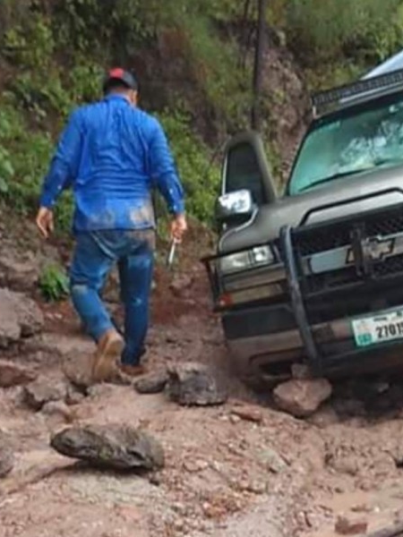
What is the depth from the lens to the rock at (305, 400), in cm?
585.4
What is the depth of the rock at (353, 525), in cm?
455.5
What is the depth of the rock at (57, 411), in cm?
582.2
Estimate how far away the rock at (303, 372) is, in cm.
593.0
